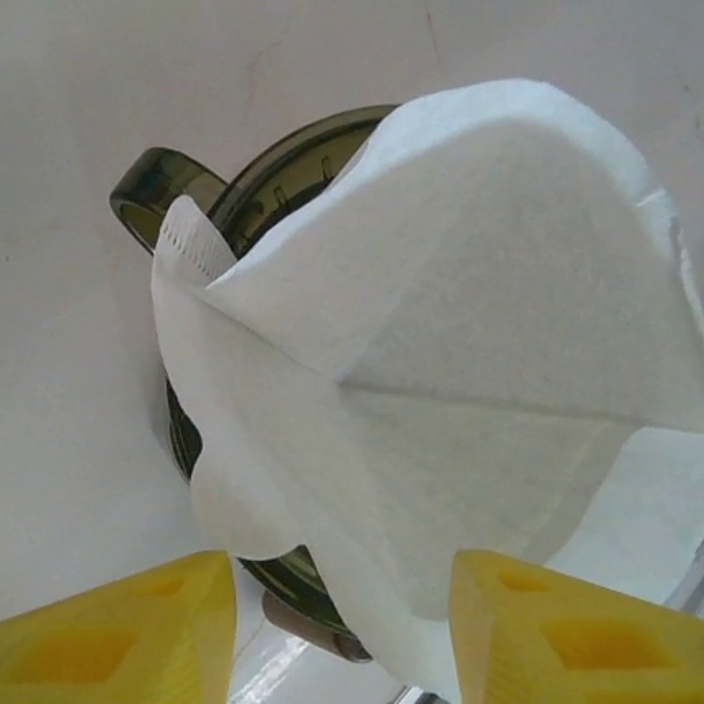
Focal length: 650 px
| the dark translucent dripper at pixel (282, 154) distance (gripper tips) | 7.8cm. |
| end effector lateral offset to the white paper coffee filter at pixel (464, 327) | Right by 2.8cm. |
| wrist cam up-down from the tool axis to the white paper coffee filter at pixel (464, 327) | Up by 1.0cm. |
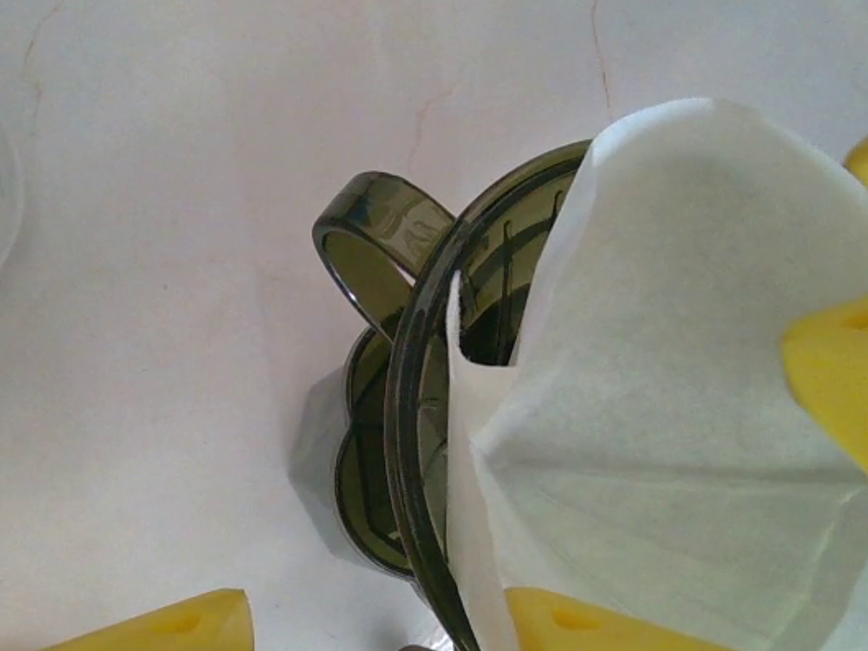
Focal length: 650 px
| the dark dripper at pixel (406, 374) distance (gripper tips) | 3.7cm. |
| end effector lateral offset to the coffee filter at pixel (676, 399) | Right by 6.4cm. |
| wrist cam up-down from the tool axis to the coffee filter at pixel (676, 399) | Up by 0.9cm. |
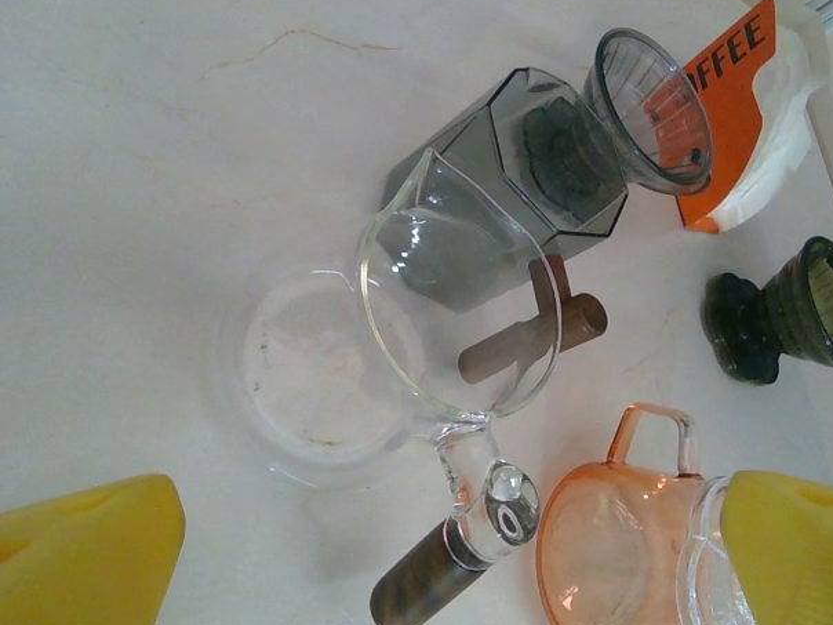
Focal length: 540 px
| the wooden handle at pixel (504, 351) distance (gripper tips) | 15.4cm. |
| end effector lateral offset to the orange-and-white bag at pixel (738, 113) | Right by 22.0cm. |
| wrist cam up-down from the tool axis to the orange-and-white bag at pixel (738, 113) | Up by 2.2cm. |
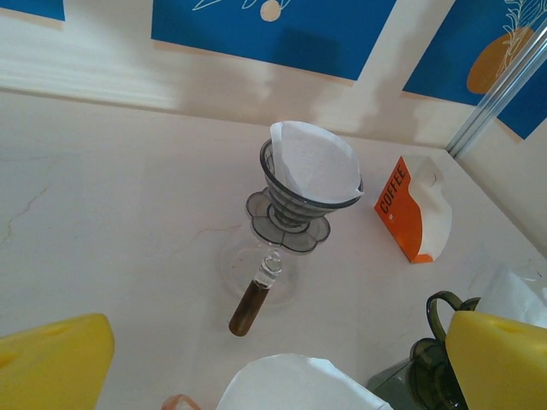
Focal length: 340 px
| the wooden handle at pixel (249, 307) distance (gripper tips) | 25.3cm. |
| end effector lateral offset to the grey dripper at pixel (291, 205) | Right by 1.3cm. |
